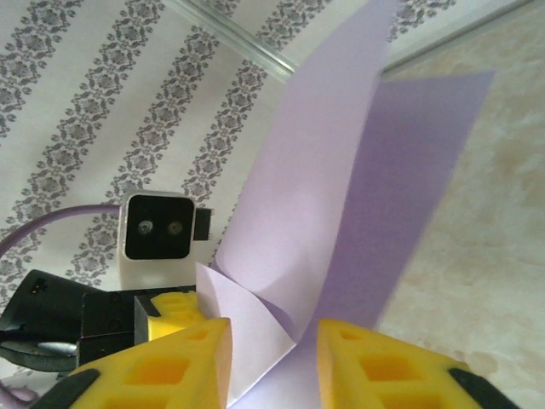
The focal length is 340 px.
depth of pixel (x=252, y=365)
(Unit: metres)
0.115

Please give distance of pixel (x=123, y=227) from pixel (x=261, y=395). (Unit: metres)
0.135

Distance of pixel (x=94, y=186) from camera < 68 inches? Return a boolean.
true

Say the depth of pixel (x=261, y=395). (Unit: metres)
0.113

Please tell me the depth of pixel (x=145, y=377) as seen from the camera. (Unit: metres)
0.070

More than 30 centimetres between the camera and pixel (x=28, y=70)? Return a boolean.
true

